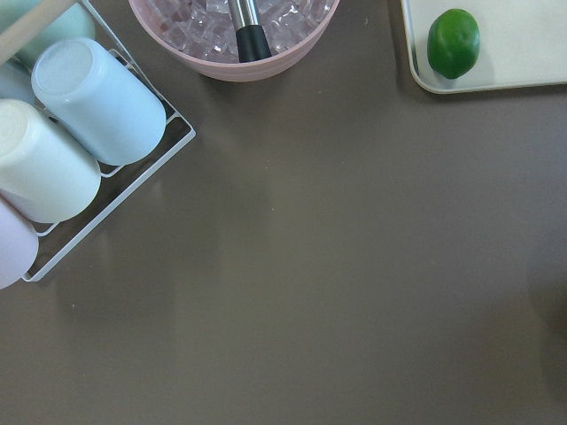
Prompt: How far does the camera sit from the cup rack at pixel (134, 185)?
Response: 43.0 centimeters.

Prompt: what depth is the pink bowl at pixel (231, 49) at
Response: 40.5 centimeters.

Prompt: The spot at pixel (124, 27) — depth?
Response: 45.9 centimeters.

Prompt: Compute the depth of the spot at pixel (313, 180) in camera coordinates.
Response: 43.1 centimeters.

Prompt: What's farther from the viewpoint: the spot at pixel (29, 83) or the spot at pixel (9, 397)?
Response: The spot at pixel (9, 397).

